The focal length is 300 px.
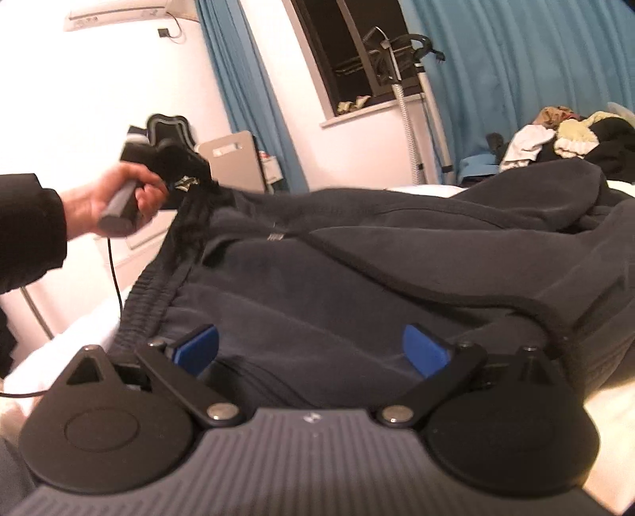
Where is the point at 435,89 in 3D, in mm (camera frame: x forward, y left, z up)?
(1071, -543, 742)

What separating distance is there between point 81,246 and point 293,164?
1.40 metres

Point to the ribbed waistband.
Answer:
(159, 286)

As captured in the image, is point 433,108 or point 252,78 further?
point 252,78

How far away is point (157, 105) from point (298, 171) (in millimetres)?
1059

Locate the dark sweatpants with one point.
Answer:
(397,286)

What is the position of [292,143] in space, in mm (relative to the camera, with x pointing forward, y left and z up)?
(1867, 130, 760)

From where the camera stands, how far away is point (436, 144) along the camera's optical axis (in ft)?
3.33

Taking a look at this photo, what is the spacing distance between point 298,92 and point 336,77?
0.26m

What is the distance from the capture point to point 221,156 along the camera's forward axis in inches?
46.90

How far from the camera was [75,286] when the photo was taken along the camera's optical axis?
1.18 metres

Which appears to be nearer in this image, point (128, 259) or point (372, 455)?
point (372, 455)

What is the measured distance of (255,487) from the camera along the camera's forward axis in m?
0.04

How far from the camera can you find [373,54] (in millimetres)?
1361

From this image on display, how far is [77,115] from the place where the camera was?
1.12 metres

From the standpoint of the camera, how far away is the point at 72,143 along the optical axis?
3.713ft

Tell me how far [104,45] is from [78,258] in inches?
53.42

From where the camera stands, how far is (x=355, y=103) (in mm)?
1572

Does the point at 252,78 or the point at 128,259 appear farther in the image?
the point at 252,78
